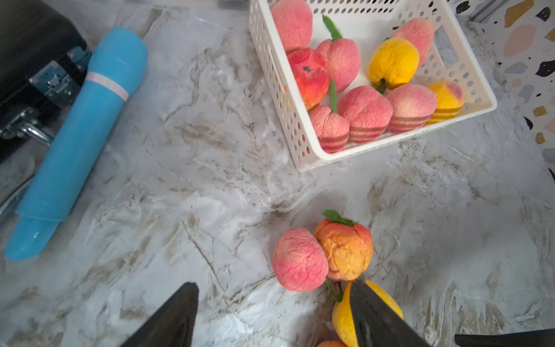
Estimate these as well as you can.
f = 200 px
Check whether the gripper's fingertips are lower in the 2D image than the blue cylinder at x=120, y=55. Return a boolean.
True.
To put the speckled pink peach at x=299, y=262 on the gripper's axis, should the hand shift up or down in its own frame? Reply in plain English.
In gripper coordinates, pointing straight at the speckled pink peach at x=299, y=262 requires the gripper to move down.
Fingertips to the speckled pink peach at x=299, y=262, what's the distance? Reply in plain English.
The speckled pink peach at x=299, y=262 is located 0.102 metres from the end effector's fingertips.
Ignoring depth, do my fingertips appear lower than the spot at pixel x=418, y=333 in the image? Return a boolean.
False.
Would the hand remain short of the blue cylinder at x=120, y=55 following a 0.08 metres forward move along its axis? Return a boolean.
true
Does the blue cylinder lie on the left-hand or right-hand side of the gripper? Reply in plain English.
To grasp the blue cylinder, the jaws have to slide left.
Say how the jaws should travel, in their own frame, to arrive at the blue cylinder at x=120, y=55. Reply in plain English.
The TCP reaches the blue cylinder at x=120, y=55 after a tool-frame translation of 0.162 metres left, 0.105 metres up and 0.177 metres forward.
